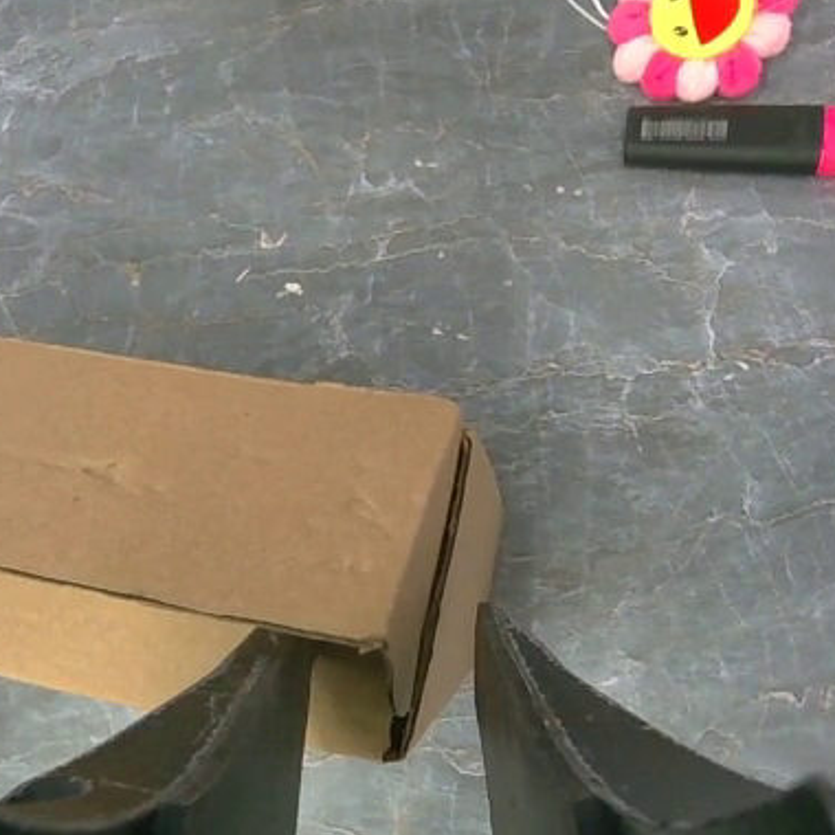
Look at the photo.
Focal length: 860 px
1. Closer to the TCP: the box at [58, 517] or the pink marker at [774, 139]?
the box
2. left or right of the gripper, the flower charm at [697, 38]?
right
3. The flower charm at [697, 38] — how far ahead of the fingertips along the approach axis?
approximately 273mm
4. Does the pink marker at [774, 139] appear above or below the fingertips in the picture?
above
